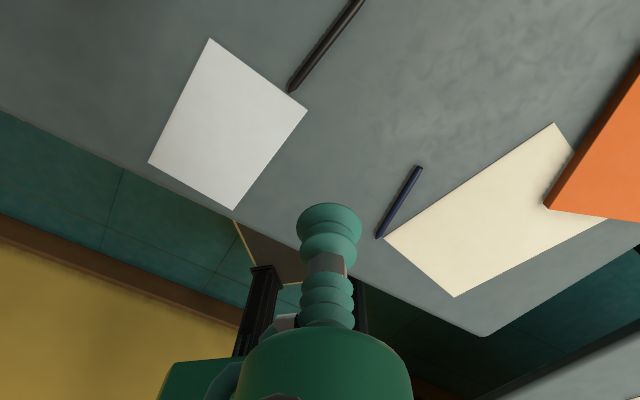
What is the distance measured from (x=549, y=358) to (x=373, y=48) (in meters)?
2.408

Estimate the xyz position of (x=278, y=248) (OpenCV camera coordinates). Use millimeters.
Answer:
(-158, 184, 1244)

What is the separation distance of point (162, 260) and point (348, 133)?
1.521 meters

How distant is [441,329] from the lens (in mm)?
1899

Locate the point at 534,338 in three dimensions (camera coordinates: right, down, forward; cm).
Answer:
(125.2, 80.9, 191.1)

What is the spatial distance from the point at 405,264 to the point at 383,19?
41.2 centimetres

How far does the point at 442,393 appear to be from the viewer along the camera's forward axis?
224.2 cm

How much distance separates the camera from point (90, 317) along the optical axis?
4.851 feet

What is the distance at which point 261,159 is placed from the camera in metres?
0.495

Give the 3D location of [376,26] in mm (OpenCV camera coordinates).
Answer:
(67, -207, 390)

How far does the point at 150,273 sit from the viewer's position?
5.625 feet

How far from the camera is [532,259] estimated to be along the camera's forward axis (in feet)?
1.941

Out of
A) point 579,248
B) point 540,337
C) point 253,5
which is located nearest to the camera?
point 253,5

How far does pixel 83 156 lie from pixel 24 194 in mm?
405

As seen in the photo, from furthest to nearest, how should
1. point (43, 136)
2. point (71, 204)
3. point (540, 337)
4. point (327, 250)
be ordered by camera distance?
1. point (540, 337)
2. point (71, 204)
3. point (43, 136)
4. point (327, 250)

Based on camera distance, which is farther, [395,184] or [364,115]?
[395,184]

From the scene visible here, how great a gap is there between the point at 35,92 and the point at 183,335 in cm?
147.9

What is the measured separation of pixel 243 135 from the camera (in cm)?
47.4

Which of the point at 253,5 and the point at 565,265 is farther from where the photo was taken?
the point at 565,265

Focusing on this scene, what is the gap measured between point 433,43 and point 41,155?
5.229ft

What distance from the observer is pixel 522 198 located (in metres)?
0.515

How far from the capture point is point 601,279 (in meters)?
1.615
